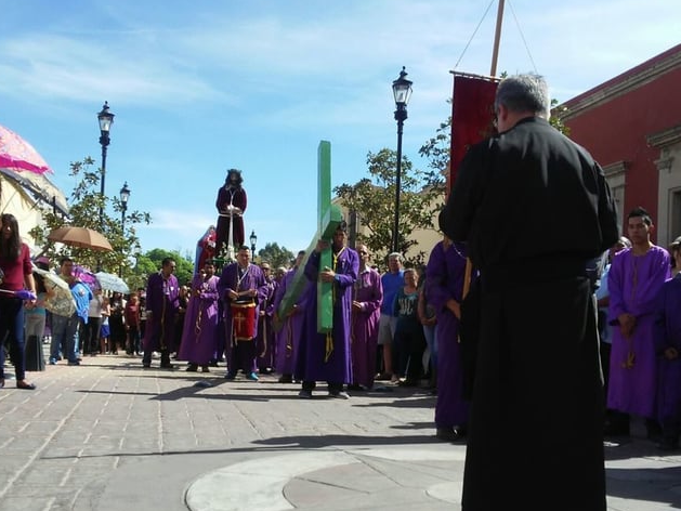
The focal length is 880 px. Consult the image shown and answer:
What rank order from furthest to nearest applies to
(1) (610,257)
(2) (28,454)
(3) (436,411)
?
1. (1) (610,257)
2. (3) (436,411)
3. (2) (28,454)

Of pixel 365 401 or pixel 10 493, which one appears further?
pixel 365 401

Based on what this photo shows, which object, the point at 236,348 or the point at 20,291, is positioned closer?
the point at 20,291

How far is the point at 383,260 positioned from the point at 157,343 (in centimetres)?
856

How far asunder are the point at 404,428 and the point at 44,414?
3.01 meters

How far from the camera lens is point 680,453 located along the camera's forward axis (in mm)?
6428

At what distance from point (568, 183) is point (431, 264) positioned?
363cm

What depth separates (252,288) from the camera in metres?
13.1

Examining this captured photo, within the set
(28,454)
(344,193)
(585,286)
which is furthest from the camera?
(344,193)

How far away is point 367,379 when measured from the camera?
12490 millimetres

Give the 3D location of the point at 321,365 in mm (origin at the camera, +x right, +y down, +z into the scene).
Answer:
(-235, 1325, 10524)

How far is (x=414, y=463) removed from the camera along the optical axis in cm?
517

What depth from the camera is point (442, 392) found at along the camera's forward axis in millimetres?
6535

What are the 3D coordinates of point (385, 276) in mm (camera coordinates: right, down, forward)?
(756, 352, 14574)

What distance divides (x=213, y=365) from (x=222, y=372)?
216cm

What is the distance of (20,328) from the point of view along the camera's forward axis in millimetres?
9161

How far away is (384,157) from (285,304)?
50.7ft

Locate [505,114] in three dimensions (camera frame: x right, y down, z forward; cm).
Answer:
(72, -62, 388)

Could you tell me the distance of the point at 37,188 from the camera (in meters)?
19.3

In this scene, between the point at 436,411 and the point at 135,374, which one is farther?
the point at 135,374

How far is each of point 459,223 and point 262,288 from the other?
34.1ft

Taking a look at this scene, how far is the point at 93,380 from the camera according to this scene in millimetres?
11686

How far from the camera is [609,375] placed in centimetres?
773
